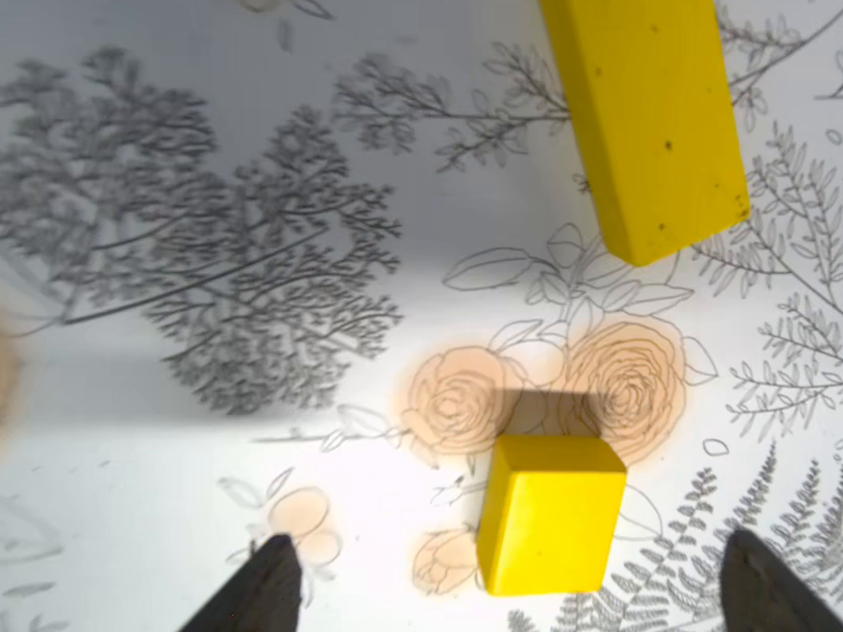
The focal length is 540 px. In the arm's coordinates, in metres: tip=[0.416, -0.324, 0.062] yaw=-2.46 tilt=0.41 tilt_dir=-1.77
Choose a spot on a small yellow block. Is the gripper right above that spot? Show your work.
Small yellow block: at (556, 479)
Going straight down, the gripper lands at: (454, 446)
Error right in the picture: about 0.020 m
Error up in the picture: about -0.004 m
Picture right, in the arm's axes = (cos(yaw), sin(yaw)) = (cos(-2.46), sin(-2.46)) = (-0.777, -0.630)
Picture up, in the arm's axes = (-sin(yaw), cos(yaw)) = (0.630, -0.777)
Move = error right * picture right + error up * picture up = 0.020 * (-0.777, -0.630) + (-0.004) * (0.630, -0.777) = (-0.018, -0.009) m
Goal = tip + move = (0.416, -0.324) + (-0.018, -0.009) = (0.398, -0.333) m
Length of the move = sqrt((-0.018)^2 + (-0.009)^2) = 0.02012 m
Lined up (within 0.02 m)? 0.02012 >= 0.02, so no
